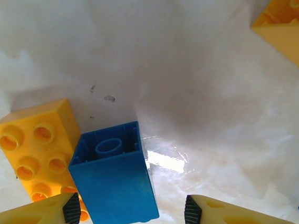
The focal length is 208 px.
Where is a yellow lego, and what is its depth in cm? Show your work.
Position in the image: (37, 150)
Edges: (9, 160), (77, 143)
Apparent size = sqrt((77 - 9)**2 + (160 - 143)**2) = 70 px
Physical size ~ 3.2 cm
Distance from the camera = focal length * physical size / apparent size = 208 * 3.2 / 70 = 9.5 cm
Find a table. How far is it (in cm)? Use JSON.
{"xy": [187, 69], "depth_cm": 10.0}
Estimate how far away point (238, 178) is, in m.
0.128
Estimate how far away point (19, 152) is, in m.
0.094
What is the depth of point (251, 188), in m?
0.132
